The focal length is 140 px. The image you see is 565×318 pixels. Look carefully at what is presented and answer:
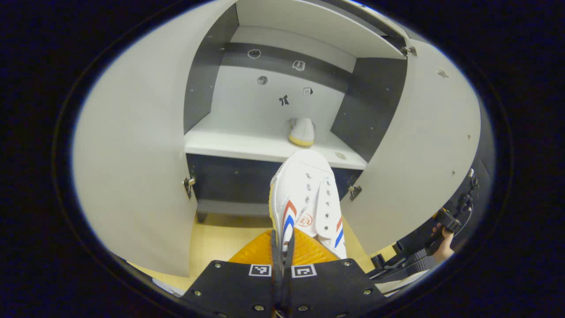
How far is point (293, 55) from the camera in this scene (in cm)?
31.3

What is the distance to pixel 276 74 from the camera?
0.351m

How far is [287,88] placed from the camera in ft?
1.269

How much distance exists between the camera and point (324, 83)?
39.2cm

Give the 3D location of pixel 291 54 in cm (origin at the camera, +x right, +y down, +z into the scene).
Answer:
(2.8, -36.2, 30.9)

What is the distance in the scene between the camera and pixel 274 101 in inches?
16.15

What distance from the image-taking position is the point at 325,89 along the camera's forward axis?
407 millimetres

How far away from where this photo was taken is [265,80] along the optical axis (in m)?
0.359

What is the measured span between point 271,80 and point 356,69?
335 millimetres

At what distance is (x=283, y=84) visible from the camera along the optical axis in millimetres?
376

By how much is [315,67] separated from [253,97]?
0.232m

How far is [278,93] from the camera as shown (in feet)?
1.294

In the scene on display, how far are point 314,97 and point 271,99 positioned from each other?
0.145m

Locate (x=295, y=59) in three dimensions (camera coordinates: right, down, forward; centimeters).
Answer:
(4.0, -34.8, 32.4)

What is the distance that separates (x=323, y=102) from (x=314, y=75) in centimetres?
11.3

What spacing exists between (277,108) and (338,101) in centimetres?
22.5

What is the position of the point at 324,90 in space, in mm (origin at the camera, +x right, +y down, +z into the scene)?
(143, -269, 407)
